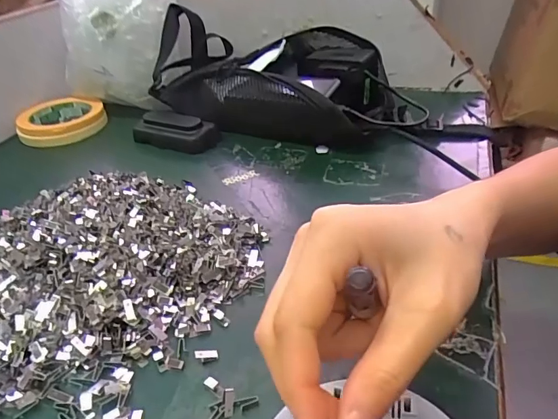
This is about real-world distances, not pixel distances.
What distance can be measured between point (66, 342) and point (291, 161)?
0.275 m

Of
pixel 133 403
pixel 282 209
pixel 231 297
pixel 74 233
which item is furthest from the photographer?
pixel 282 209

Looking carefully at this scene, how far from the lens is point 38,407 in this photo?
25.7 centimetres

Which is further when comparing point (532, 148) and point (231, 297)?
point (532, 148)

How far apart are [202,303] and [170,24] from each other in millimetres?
435

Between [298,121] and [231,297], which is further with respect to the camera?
[298,121]

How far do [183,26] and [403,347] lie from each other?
21.89 inches

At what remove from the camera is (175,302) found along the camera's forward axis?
309 mm

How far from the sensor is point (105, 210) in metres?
0.380

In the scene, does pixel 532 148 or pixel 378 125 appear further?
pixel 532 148

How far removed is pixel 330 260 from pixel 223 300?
169 millimetres

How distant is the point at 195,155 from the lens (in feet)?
1.661

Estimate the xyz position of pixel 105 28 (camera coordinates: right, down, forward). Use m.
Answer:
(-0.215, -0.224, 0.549)

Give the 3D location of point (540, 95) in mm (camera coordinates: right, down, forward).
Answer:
(800, -349, 1356)

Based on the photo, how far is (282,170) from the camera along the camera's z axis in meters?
0.459

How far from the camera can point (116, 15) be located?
21.91 inches

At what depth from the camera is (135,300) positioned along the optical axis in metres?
0.303

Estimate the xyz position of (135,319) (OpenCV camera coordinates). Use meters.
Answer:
(-0.095, 0.073, 0.296)

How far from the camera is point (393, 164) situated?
45.4 centimetres

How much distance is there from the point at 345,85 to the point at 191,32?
0.238 metres

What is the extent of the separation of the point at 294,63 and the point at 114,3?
241mm

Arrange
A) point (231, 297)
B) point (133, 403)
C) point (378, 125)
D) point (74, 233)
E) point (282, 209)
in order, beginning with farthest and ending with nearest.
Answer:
point (378, 125) > point (282, 209) > point (74, 233) > point (231, 297) > point (133, 403)

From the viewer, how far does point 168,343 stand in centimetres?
28.6
